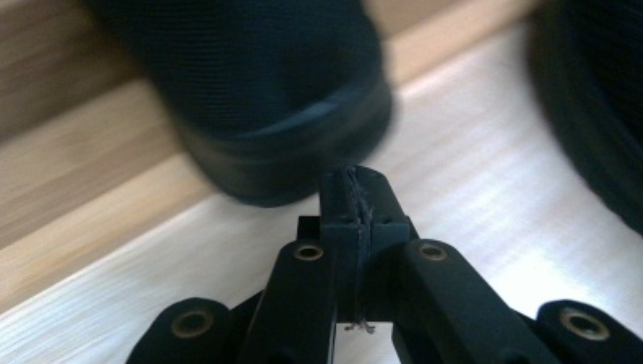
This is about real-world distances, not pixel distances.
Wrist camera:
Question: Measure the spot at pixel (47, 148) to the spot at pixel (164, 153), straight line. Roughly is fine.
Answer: Roughly 59 mm in a straight line.

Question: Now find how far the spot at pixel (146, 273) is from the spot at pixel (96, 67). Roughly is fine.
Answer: roughly 114 mm

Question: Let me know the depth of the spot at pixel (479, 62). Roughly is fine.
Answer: The depth is 169 mm.

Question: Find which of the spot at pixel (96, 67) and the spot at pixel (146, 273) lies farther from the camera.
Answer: It would be the spot at pixel (96, 67).

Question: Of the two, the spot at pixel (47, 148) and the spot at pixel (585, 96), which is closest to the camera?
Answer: The spot at pixel (585, 96) is closer to the camera.

